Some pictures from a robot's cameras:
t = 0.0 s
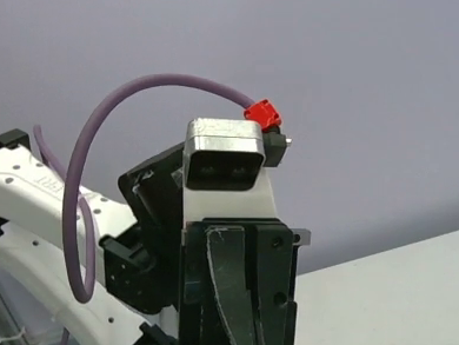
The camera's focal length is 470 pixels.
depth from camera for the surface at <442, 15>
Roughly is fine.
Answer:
71 centimeters
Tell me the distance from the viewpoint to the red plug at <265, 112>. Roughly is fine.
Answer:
26 centimeters
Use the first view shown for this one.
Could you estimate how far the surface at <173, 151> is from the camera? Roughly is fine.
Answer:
33 centimeters
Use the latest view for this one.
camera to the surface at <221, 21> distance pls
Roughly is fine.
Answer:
67 centimeters
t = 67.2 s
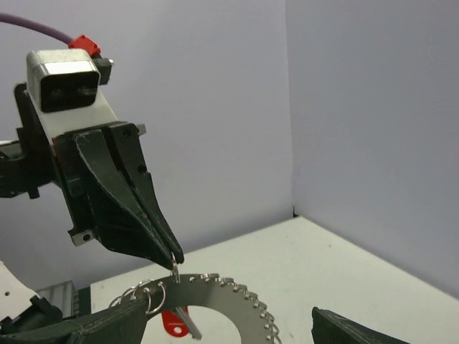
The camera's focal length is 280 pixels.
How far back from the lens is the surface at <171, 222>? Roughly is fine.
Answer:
77 centimeters
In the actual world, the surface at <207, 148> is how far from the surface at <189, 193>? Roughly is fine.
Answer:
13 centimeters
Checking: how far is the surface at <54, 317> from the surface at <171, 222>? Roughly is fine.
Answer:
37 centimeters
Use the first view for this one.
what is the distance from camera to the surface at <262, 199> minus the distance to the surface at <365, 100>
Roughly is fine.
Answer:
-48 centimeters
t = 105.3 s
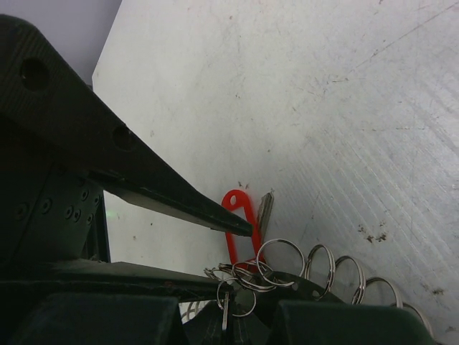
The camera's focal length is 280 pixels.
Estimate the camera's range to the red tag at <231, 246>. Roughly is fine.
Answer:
17 centimeters
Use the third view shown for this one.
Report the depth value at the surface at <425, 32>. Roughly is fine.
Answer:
10 centimeters
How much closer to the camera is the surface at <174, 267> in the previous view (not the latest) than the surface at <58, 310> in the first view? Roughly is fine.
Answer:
28 centimeters
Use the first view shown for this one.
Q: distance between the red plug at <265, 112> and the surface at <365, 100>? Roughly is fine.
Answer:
53 centimeters
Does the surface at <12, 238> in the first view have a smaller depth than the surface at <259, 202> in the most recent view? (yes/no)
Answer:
No
